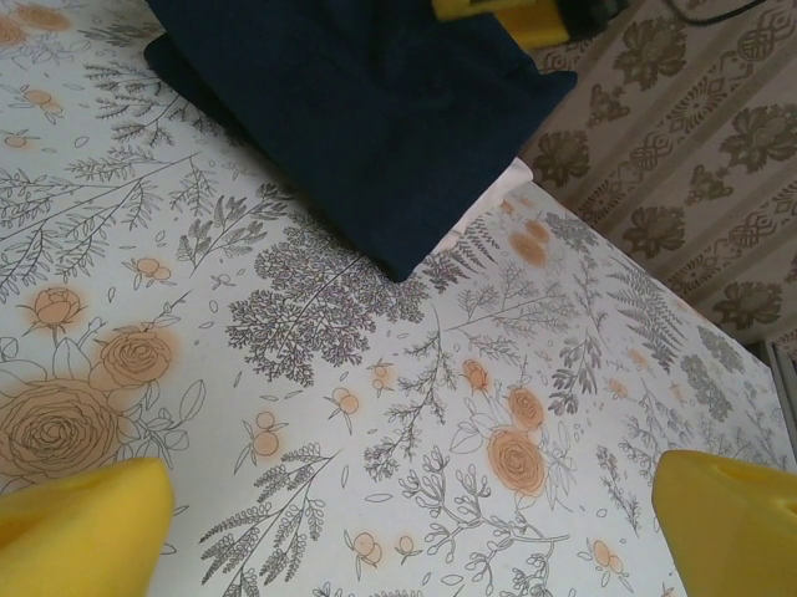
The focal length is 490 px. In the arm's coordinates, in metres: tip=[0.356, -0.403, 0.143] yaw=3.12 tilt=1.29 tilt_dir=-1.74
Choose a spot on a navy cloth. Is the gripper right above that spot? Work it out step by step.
Navy cloth: at (391, 111)
Going straight down, the gripper lands: below the image
Gap right in the image ≈ 0.010 m
Gap up in the image ≈ 0.263 m
Image right, in the arm's axes = (cos(yaw), sin(yaw)) = (cos(3.12), sin(3.12)) = (-1.000, 0.022)
Image up, in the arm's axes = (-sin(yaw), cos(yaw)) = (-0.022, -1.000)
Move = gap right × image right + gap up × image up = 0.010 × (-1.000, 0.022) + 0.263 × (-0.022, -1.000) = (-0.016, -0.263) m
Target = tip + move = (0.356, -0.403) + (-0.016, -0.263) = (0.340, -0.666) m
Length of the move = √((-0.016)² + (-0.263)²) = 0.263 m
Lined up (within 0.02 m)? 0.263 ≥ 0.02, so no
